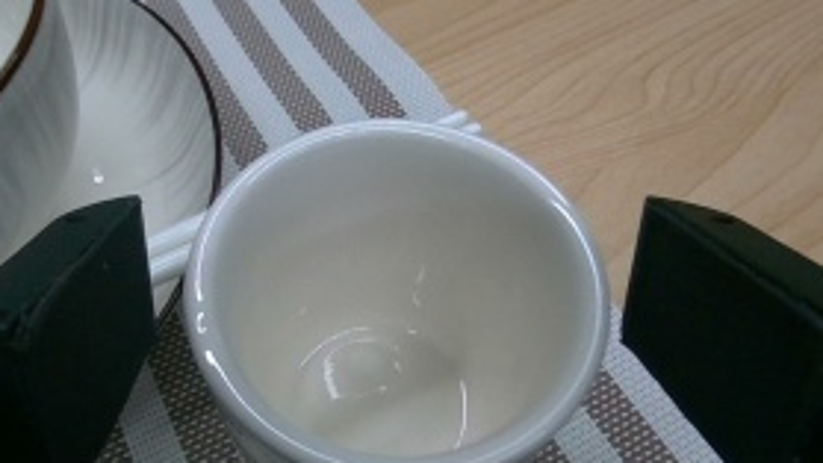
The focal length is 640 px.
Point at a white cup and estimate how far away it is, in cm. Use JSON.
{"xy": [396, 284], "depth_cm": 14.5}
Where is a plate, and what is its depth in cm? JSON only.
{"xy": [148, 131], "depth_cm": 18.7}
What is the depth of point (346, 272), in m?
0.141
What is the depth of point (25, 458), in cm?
7.1
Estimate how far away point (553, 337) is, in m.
0.104
